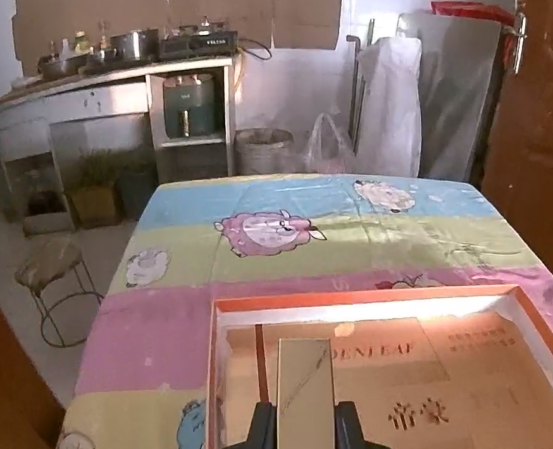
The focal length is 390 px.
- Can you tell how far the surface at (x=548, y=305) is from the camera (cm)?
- ~35.4 centimeters
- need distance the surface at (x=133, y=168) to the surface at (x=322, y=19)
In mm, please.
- ~1207 millimeters
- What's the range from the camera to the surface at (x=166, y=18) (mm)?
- ~1781 millimeters
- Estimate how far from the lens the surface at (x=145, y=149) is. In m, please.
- ~1.811 meters
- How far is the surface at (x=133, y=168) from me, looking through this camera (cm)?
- ~180.6 centimeters
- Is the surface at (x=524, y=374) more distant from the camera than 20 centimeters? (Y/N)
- Y
